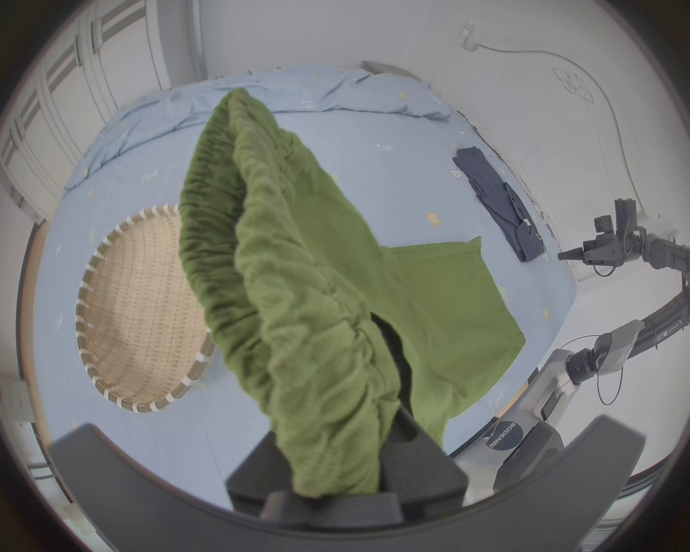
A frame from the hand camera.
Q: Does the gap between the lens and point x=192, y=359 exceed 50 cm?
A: no
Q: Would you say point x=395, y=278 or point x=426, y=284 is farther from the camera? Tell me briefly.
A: Looks like point x=426, y=284.
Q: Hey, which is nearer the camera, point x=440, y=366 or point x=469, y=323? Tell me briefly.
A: Point x=440, y=366, it seems.
